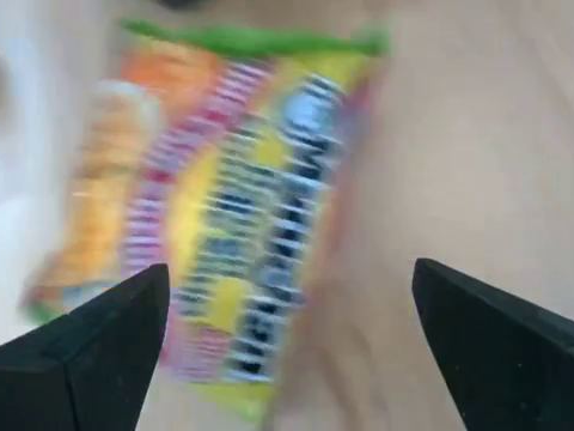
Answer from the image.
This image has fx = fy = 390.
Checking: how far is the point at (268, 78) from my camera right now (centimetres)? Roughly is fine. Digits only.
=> 14
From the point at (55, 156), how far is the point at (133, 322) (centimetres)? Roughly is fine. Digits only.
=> 15
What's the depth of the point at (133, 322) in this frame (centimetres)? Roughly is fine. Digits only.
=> 8
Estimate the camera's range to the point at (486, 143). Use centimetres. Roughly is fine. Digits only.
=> 14
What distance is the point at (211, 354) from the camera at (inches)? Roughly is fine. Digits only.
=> 5
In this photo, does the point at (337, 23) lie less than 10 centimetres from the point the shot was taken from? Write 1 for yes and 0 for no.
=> 0
